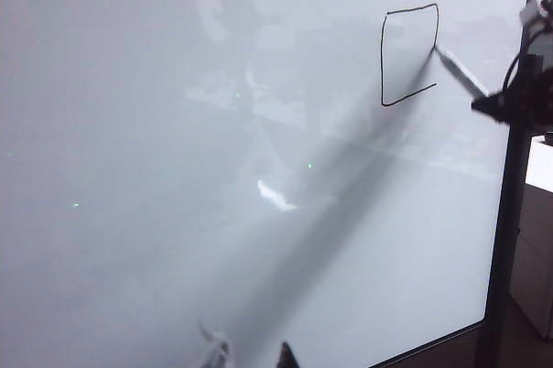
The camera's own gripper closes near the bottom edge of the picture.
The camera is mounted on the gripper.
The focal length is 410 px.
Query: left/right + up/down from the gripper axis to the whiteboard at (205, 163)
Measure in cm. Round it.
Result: It's 9 cm left and 11 cm down in the gripper's frame.
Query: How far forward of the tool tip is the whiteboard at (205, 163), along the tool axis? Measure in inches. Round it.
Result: Around 14 in forward.
